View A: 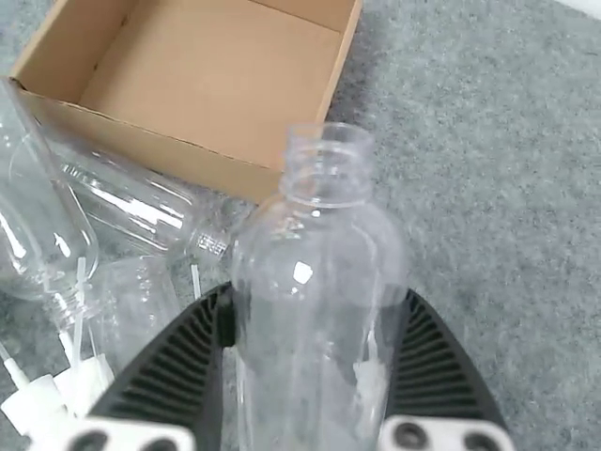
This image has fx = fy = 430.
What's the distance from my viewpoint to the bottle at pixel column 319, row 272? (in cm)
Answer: 11.1 centimeters
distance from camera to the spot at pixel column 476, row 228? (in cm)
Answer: 26.9 centimeters
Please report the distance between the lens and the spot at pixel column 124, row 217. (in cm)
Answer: 24.9 centimeters
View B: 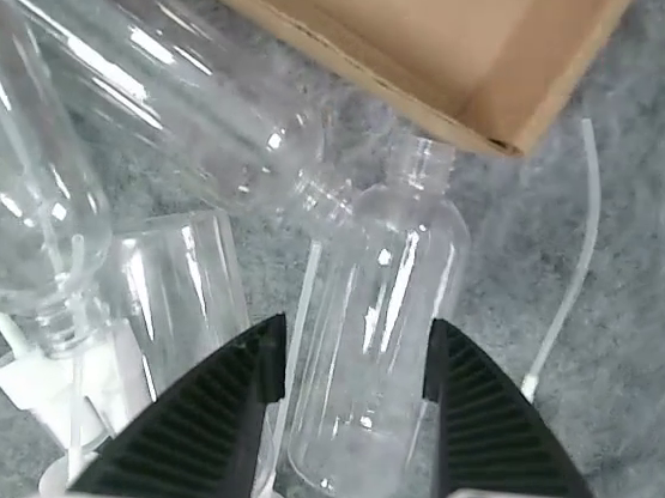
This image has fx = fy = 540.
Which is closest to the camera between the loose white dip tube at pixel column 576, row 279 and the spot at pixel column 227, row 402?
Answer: the spot at pixel column 227, row 402
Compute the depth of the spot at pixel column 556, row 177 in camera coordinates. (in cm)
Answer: 18.8 centimeters
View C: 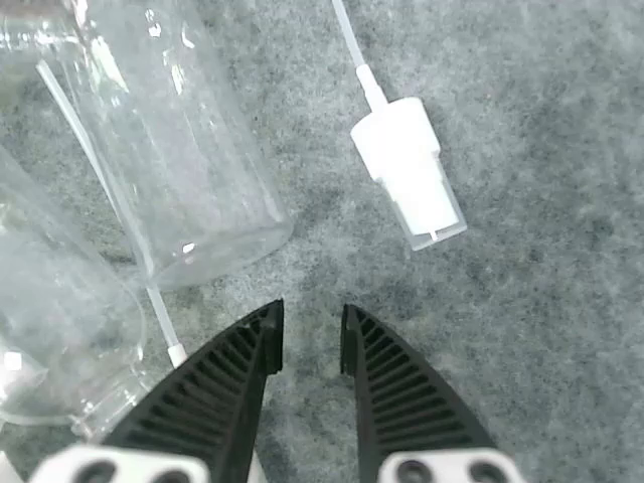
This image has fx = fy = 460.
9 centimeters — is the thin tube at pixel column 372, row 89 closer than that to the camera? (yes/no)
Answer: no
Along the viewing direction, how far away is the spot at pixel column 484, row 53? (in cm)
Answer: 15.0 centimeters
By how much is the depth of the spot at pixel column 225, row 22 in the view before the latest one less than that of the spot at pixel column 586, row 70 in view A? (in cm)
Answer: 14.9 centimeters
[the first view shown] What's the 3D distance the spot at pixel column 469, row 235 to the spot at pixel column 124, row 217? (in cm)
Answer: 21.0 centimeters
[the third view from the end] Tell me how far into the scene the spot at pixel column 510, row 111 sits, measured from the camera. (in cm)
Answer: 30.2 centimeters
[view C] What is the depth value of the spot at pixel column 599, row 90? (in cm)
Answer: 14.6 centimeters
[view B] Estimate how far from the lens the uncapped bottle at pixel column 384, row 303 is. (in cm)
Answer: 19.7 centimeters
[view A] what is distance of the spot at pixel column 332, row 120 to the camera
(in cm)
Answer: 28.4 centimeters
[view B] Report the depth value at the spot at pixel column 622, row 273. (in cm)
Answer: 19.7 centimeters
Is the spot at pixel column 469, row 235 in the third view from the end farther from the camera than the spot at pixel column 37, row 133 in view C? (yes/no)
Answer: yes
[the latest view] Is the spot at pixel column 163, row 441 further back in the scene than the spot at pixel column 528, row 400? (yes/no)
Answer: no
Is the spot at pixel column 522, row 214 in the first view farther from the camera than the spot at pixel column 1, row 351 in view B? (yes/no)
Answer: yes
